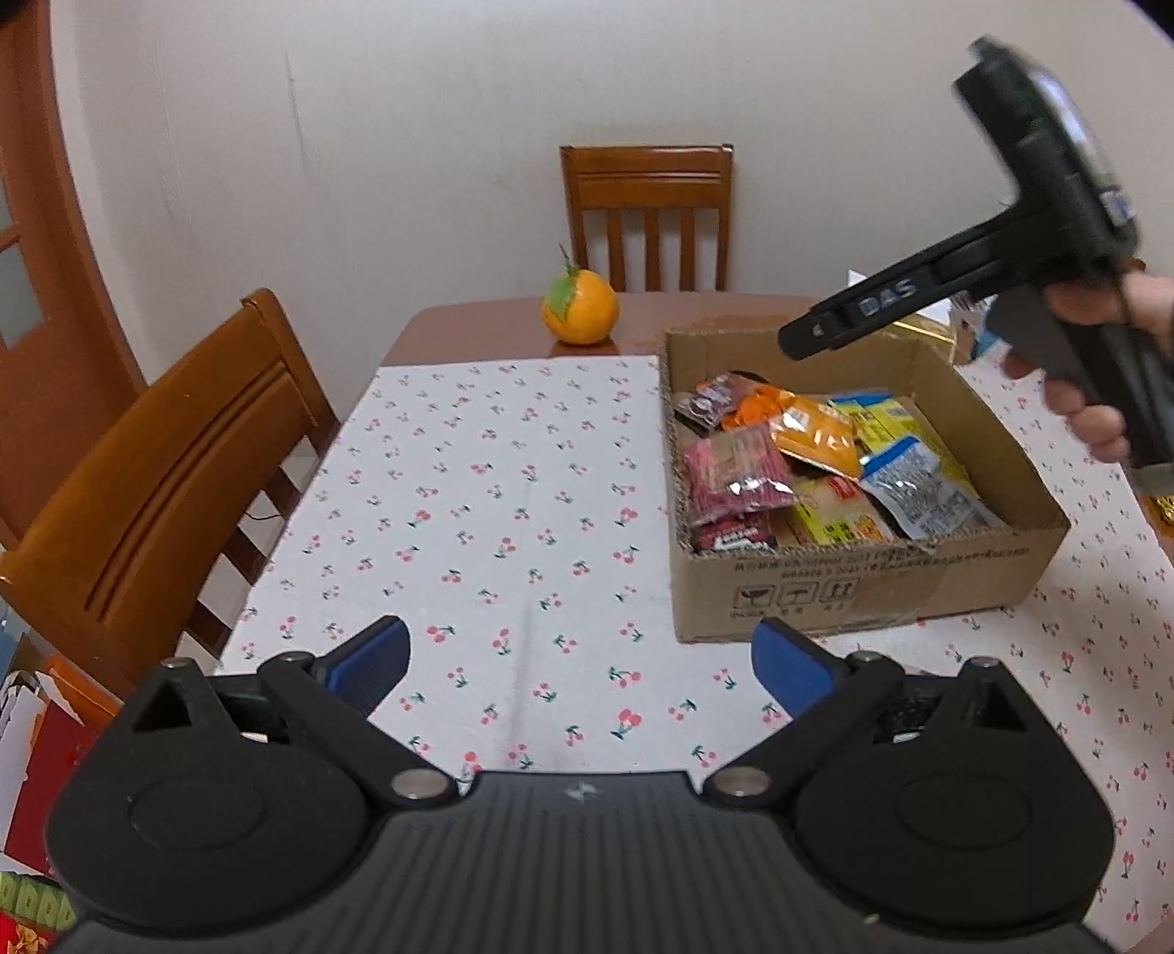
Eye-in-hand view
hey which is further back, the red snack packet near x=735, y=472 or the floral cloth
Answer in a sentence.
It's the floral cloth.

What is the distance between the camera and the orange? Tell me briefly.
About 529 mm from the camera.

Can you tell how far the cardboard box is from the camera? Tell me briefly.
Roughly 263 mm from the viewpoint.

